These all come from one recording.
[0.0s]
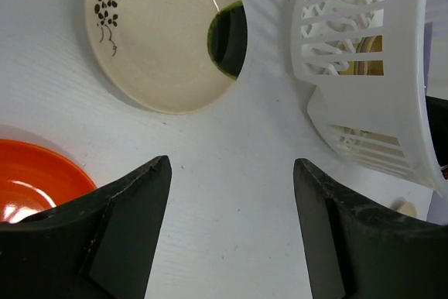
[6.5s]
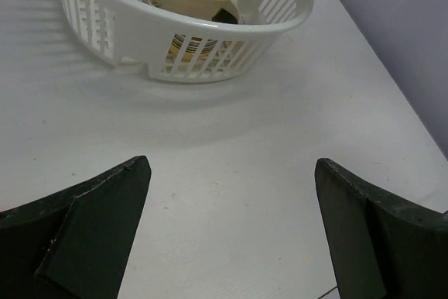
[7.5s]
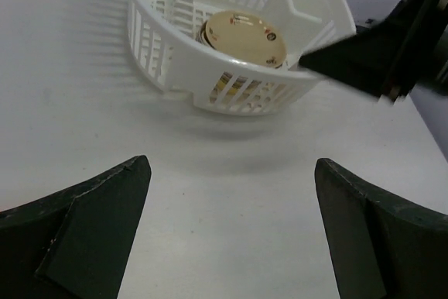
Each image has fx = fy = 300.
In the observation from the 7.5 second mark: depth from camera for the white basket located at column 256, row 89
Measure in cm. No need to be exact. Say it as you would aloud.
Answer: forty-five centimetres
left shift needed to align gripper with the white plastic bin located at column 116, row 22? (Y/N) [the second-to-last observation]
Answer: Y
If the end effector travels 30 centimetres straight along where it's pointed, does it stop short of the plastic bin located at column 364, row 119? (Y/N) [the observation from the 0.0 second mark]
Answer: N
